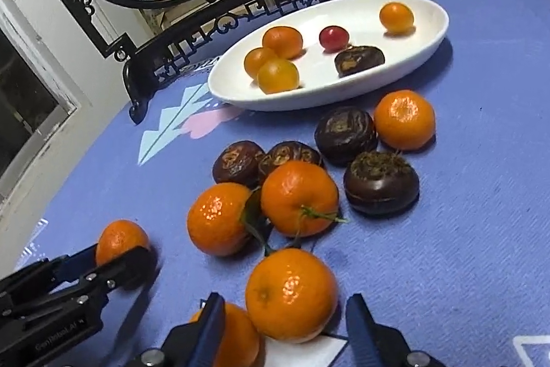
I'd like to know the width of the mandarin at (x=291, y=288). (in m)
0.038
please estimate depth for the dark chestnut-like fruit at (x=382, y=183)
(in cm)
14.3
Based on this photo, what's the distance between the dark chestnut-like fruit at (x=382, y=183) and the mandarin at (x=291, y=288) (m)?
0.069
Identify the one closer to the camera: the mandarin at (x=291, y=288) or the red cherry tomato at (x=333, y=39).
mandarin
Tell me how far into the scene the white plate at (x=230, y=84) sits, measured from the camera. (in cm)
29.9
